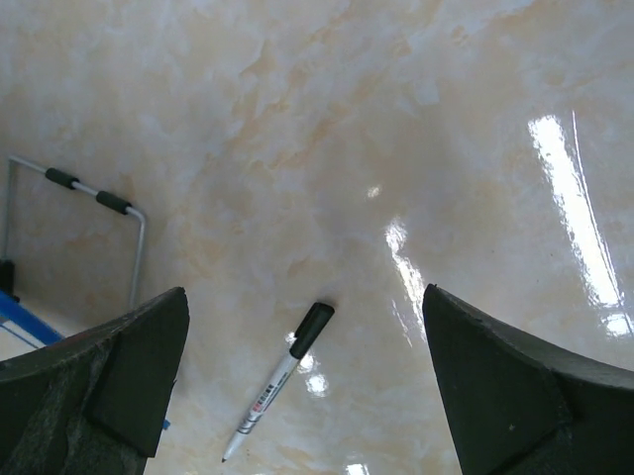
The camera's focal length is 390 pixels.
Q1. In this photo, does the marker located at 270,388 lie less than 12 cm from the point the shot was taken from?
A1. nope

